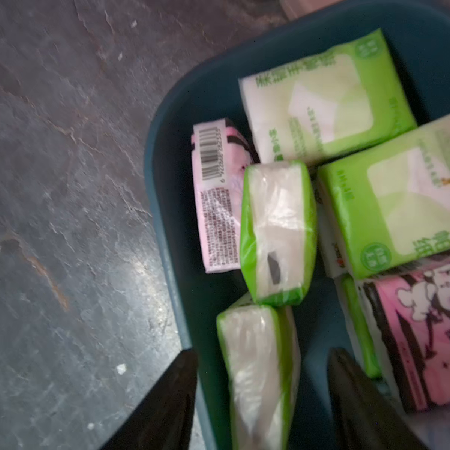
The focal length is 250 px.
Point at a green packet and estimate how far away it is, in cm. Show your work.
Location: (327, 105)
Edge pixels: (252, 131), (398, 79)
Apparent size = √((398 - 252)² + (131 - 79)²) = 155 px
Physical size ≈ 7.2 cm
Distance from the camera = focal length · physical size / apparent size = 250 · 7.2 / 155 = 11.6 cm
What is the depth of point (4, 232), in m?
0.212
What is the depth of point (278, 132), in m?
0.123
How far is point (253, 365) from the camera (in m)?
0.096
